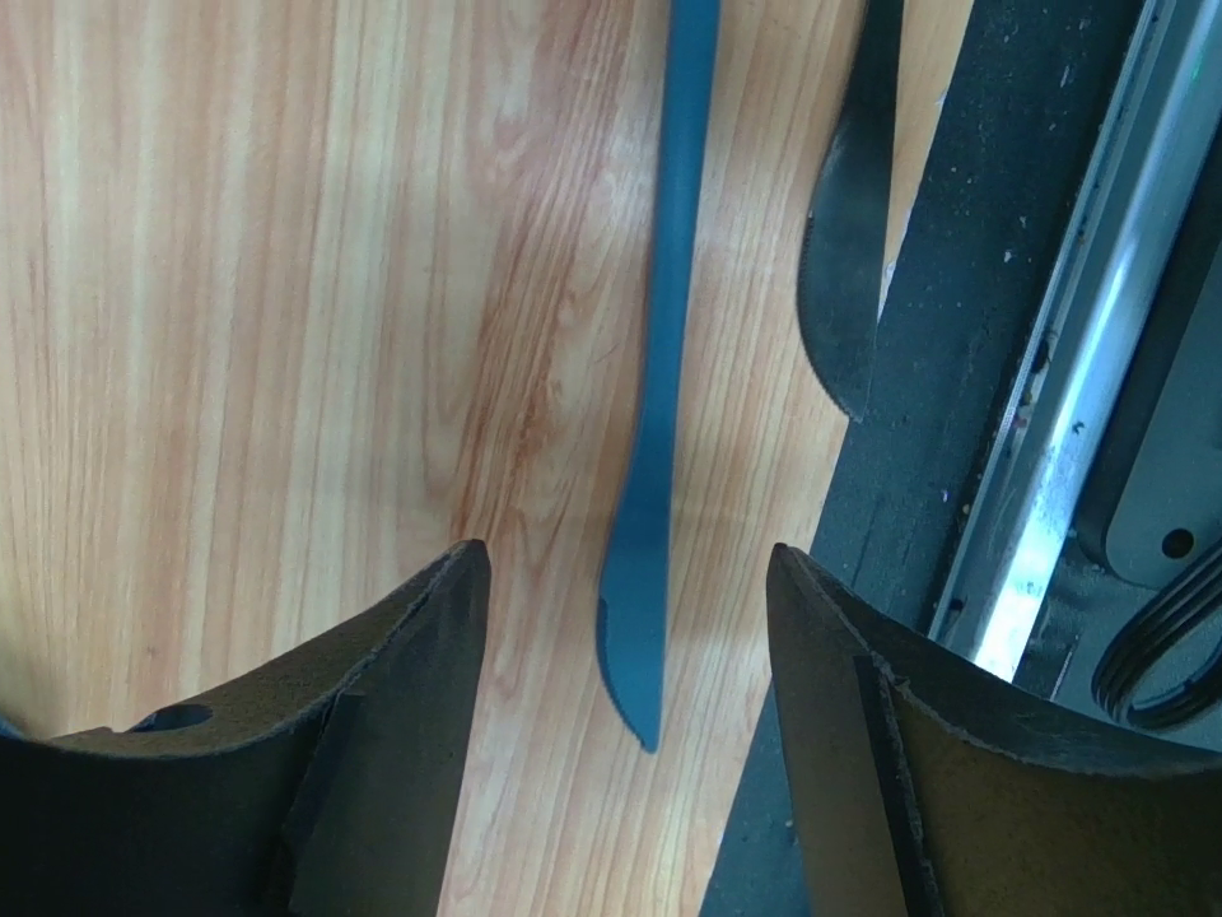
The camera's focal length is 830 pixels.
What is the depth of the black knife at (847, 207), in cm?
15.4
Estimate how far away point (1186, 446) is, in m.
0.153
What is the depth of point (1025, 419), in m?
0.167
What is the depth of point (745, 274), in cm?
15.3
